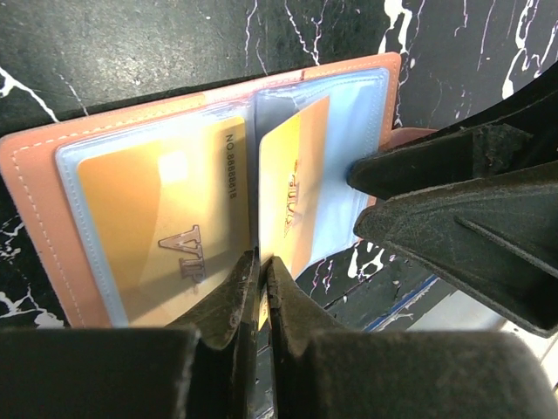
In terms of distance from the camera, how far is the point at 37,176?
0.310ft

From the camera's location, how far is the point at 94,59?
0.10 meters

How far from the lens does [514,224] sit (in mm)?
134

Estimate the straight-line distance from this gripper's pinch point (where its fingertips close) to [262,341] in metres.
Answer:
0.09

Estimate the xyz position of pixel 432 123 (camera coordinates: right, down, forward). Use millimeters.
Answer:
(90, -51, 224)

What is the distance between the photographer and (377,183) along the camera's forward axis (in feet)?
0.58

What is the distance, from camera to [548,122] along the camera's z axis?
16.0cm

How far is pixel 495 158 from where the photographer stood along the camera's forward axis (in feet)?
0.55

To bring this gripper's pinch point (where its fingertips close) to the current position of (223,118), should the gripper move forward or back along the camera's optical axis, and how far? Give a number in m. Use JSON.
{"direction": "back", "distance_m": 0.027}

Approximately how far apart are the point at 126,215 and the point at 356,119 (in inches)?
4.07

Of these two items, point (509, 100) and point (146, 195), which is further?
point (509, 100)

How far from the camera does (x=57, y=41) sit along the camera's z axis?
0.295ft

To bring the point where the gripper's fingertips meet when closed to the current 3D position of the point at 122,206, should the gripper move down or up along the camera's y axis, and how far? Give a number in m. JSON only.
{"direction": "up", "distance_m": 0.020}

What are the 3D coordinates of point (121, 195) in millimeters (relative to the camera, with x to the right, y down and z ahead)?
(-47, -4, 110)

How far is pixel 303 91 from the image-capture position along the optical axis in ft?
0.46

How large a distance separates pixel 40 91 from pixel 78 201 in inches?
1.17

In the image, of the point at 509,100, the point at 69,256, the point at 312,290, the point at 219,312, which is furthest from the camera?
the point at 312,290

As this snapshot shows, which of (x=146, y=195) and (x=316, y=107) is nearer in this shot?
(x=146, y=195)

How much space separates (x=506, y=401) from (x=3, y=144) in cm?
10.7

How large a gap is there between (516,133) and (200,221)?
0.14 m

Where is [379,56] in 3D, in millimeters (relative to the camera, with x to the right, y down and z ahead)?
(44, -66, 165)

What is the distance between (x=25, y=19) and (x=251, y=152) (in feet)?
0.24

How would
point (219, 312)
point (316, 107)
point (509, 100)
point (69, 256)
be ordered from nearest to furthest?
point (219, 312), point (69, 256), point (316, 107), point (509, 100)

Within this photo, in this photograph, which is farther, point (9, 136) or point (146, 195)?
point (146, 195)

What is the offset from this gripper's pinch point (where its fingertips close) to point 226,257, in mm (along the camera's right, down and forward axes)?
(-15, 0, 4)

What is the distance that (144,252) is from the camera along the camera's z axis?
0.12 meters

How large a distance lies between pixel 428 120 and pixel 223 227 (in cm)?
14.4
